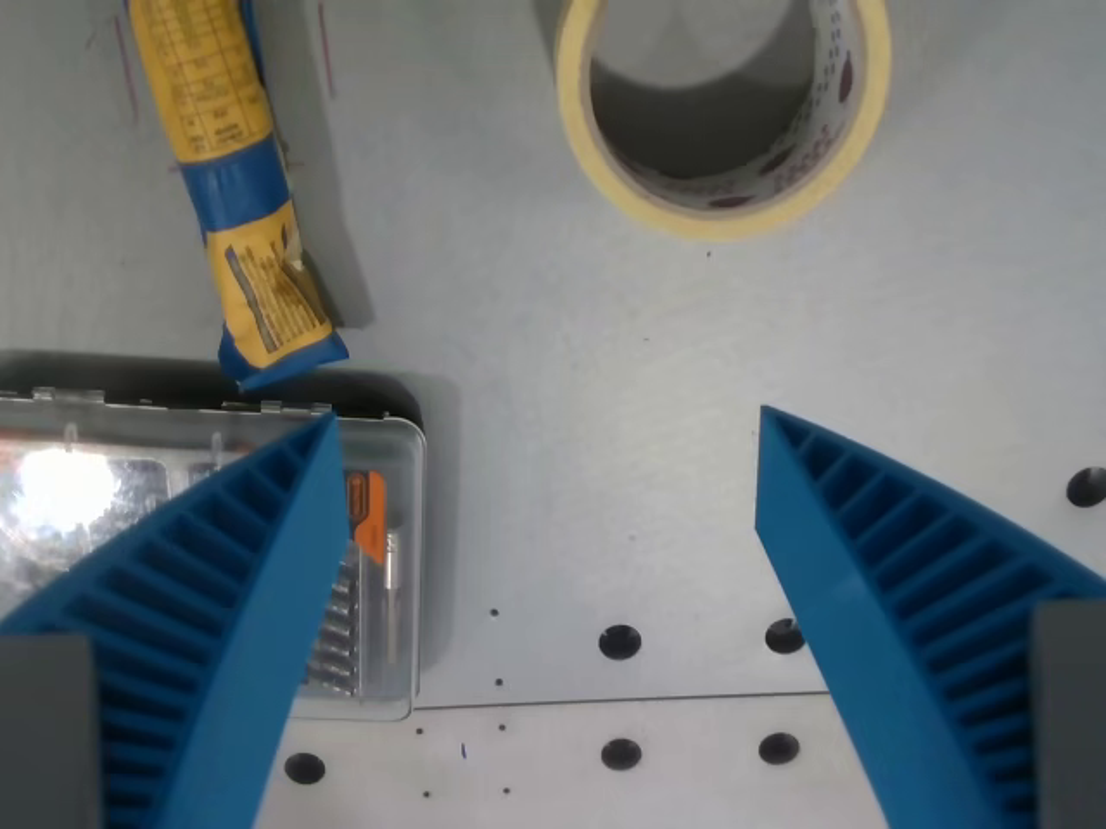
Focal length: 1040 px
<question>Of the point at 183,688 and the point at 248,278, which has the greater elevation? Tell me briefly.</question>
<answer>The one that's higher is the point at 183,688.</answer>
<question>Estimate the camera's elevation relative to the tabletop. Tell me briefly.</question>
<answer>The lens's height over the tabletop is 0.361 m.</answer>
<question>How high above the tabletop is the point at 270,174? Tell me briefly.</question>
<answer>Relative to the tabletop, the height of the point at 270,174 is 0.026 m.</answer>
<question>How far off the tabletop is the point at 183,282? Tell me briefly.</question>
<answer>The point at 183,282 is 0.000 m above the tabletop.</answer>
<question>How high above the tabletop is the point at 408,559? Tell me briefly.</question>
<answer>The point at 408,559 is 0.022 m above the tabletop.</answer>
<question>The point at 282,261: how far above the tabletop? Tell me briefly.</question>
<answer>Measured up from the tabletop, the point at 282,261 is at 0.028 m.</answer>
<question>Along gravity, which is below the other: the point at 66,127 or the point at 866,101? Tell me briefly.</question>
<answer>The one that's lower is the point at 66,127.</answer>
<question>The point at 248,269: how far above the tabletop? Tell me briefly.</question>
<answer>Relative to the tabletop, the height of the point at 248,269 is 0.033 m.</answer>
